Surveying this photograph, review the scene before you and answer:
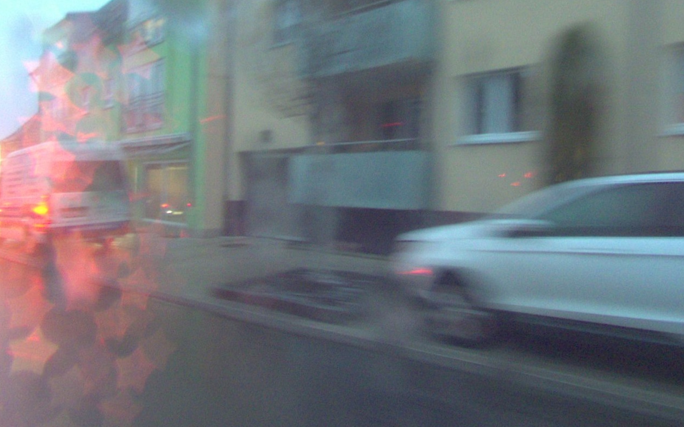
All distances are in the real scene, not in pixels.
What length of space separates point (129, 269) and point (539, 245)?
1021 centimetres

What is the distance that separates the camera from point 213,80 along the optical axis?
15.1 meters

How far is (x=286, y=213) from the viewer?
14.4 metres

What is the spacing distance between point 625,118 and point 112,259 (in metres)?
10.3

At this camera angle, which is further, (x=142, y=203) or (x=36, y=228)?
(x=142, y=203)

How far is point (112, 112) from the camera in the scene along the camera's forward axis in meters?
19.6

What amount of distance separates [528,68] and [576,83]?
1.56 m

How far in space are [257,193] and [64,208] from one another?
5206mm

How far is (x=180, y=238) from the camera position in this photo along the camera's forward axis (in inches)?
609

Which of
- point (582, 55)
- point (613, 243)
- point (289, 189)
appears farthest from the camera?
point (289, 189)

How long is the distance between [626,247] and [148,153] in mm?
15504

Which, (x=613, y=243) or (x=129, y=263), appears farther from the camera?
(x=129, y=263)

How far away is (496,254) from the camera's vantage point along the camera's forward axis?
520cm

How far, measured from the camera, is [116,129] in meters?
19.5

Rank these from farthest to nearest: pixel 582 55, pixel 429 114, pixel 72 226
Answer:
1. pixel 72 226
2. pixel 429 114
3. pixel 582 55

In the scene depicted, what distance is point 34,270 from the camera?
10.9 metres

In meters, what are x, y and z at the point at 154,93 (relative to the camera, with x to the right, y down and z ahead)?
(-6.16, -3.84, 17.19)

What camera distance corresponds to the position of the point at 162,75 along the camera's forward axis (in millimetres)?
17570

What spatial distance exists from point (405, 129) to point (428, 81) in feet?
8.76

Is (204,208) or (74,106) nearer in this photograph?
(204,208)

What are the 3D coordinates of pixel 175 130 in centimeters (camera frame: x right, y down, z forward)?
(-510, -246, 1614)

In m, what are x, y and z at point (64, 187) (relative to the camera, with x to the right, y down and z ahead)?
(-6.14, -0.54, 11.55)

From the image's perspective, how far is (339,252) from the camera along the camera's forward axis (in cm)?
1153
